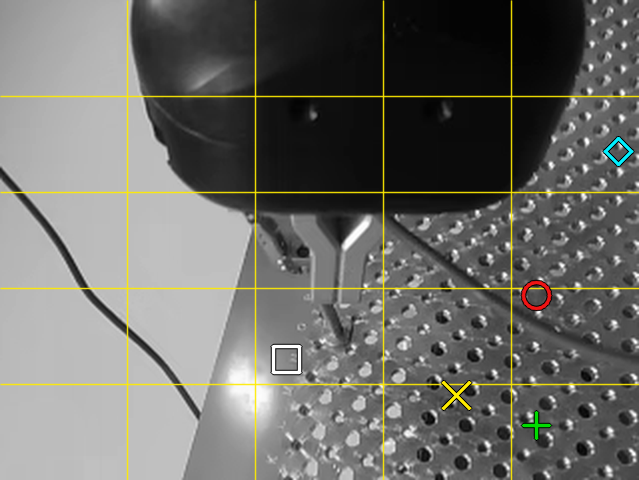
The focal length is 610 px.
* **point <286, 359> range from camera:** 0.367m
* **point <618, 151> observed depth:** 0.392m
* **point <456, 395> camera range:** 0.343m
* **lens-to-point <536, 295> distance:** 0.360m
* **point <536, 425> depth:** 0.330m
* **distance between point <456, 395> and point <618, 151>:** 0.187m
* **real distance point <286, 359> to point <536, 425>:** 0.144m
